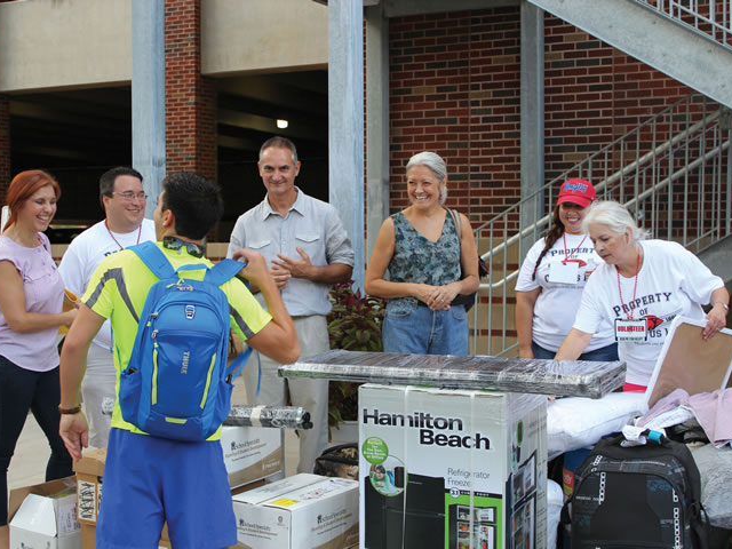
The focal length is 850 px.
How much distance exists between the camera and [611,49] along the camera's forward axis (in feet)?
26.8

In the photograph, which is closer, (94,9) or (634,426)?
(634,426)

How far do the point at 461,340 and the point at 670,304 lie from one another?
43.3 inches

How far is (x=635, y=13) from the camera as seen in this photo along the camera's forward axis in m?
5.64

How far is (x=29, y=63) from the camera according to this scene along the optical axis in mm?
13027

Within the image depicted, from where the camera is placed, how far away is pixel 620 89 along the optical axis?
8.19 m

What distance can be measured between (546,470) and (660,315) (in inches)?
41.8

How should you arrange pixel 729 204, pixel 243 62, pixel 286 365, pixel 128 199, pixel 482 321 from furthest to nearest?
1. pixel 243 62
2. pixel 482 321
3. pixel 729 204
4. pixel 128 199
5. pixel 286 365

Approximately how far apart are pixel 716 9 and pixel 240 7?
20.0ft

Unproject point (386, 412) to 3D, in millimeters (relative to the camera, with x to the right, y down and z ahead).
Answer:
(67, 459, 2832)

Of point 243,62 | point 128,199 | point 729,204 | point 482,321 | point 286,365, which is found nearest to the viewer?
point 286,365

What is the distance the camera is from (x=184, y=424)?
7.90 ft

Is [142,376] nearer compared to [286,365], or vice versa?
[142,376]

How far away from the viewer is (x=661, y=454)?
285 centimetres

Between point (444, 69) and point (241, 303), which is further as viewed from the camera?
point (444, 69)

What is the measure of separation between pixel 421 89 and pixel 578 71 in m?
1.59

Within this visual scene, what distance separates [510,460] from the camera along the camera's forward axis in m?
2.68

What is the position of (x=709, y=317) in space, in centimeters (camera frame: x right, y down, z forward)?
(143, 18, 355)

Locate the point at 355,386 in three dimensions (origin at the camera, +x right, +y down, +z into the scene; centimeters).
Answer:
(-7, 71, 541)

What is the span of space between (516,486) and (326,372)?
74 cm

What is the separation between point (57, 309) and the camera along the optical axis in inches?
152

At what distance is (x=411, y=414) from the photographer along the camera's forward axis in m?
2.79

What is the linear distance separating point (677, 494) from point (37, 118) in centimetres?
1733
